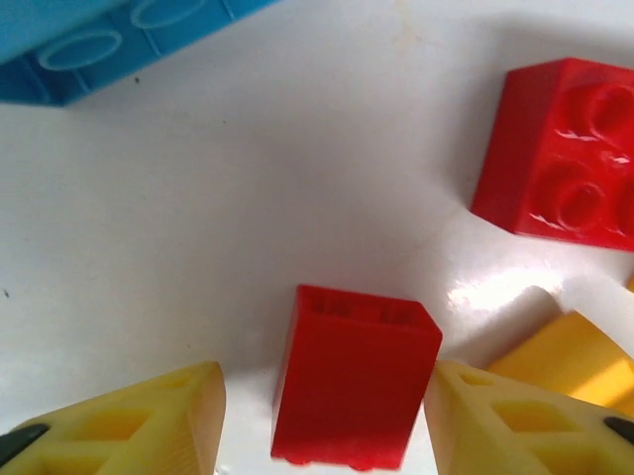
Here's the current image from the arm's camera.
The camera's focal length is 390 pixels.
### If the picture were mirrored top-to-bottom, would the blue lego at pixel (102, 30) then sit nearer the bottom edge than the red lego at pixel (360, 358)? Answer in JSON.
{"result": "yes"}

### If the photo is revealed on screen with a downward wipe, which of the red lego at pixel (360, 358) or the blue lego at pixel (102, 30) shows up first? Answer in JSON.
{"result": "the blue lego"}

### In a mirror-image copy of the picture, is the red lego at pixel (360, 358) farther left than the blue lego at pixel (102, 30)? Answer in JSON.
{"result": "yes"}

### Interpolating halfway from the red lego at pixel (360, 358) toward the blue lego at pixel (102, 30), is the new point to the right or left of where you started? Answer in JSON.
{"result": "left"}

